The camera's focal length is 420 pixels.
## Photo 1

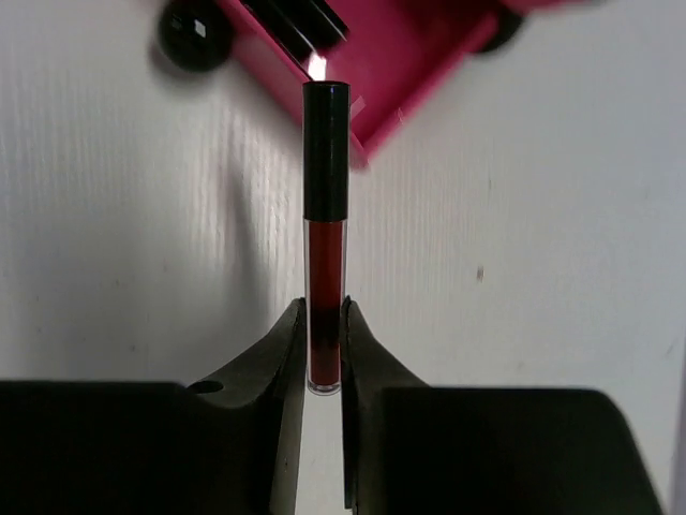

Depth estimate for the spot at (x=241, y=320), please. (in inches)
8.4
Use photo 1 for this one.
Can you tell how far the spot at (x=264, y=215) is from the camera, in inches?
8.3
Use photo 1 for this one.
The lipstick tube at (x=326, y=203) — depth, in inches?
4.7
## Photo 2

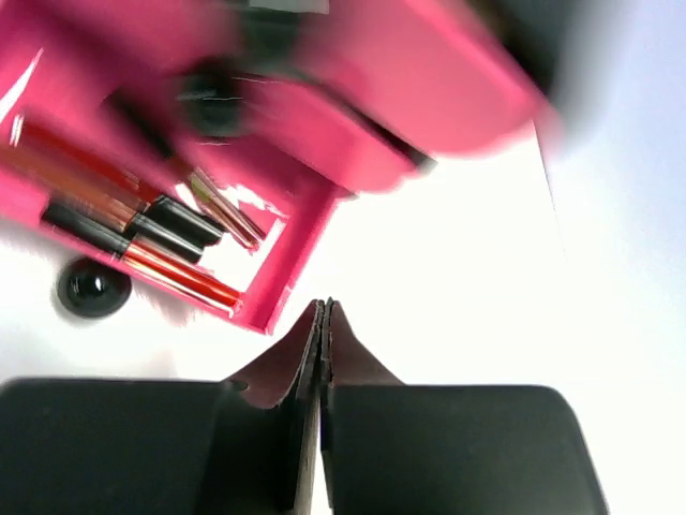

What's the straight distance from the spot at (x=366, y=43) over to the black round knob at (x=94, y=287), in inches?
6.6
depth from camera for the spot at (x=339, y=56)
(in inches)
4.7
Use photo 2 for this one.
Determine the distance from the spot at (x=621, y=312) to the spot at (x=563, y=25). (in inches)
13.6
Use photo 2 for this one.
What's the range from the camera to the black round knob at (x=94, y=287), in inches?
7.8
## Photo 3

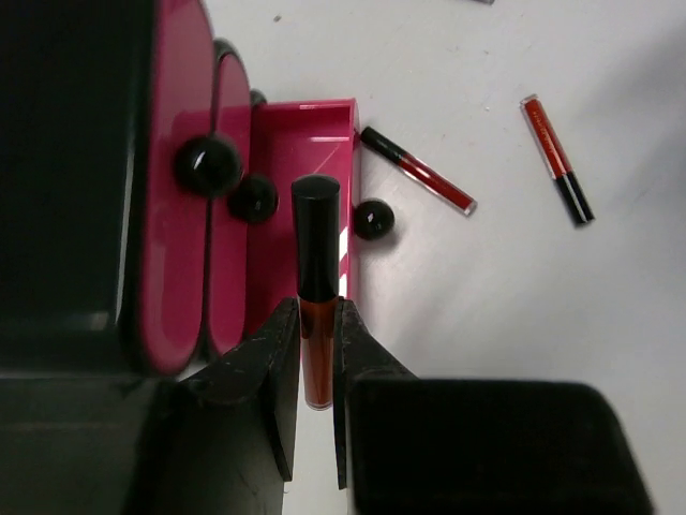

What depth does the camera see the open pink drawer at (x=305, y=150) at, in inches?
13.1
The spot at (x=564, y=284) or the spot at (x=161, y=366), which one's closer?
spot at (x=161, y=366)
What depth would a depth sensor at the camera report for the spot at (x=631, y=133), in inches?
12.2
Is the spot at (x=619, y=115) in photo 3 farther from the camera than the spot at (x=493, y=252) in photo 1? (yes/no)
Yes
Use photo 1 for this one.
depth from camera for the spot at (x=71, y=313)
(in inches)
7.3
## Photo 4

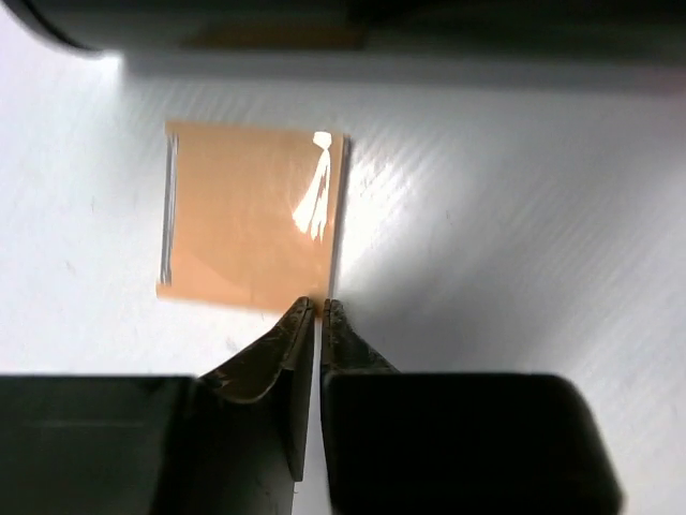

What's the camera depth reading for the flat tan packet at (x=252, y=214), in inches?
6.3
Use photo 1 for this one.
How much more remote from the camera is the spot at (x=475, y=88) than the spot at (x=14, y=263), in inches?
2.9
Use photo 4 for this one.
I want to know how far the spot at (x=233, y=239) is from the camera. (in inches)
6.4
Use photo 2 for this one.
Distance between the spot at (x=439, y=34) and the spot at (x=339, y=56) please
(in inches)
1.1
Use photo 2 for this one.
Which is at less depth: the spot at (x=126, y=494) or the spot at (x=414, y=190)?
spot at (x=126, y=494)
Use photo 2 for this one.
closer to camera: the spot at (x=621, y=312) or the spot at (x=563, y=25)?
spot at (x=563, y=25)
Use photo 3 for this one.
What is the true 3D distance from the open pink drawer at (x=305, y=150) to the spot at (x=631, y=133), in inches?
9.7
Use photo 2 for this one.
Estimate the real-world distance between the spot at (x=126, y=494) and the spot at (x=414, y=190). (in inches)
12.2
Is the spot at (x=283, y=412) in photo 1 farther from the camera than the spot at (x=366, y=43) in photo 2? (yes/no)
No
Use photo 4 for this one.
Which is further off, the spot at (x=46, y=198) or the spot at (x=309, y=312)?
spot at (x=46, y=198)
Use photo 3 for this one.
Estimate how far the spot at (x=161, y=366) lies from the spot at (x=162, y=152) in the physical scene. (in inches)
3.5
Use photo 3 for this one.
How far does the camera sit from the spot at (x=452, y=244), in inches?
12.6
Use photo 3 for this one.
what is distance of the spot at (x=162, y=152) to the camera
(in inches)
6.9
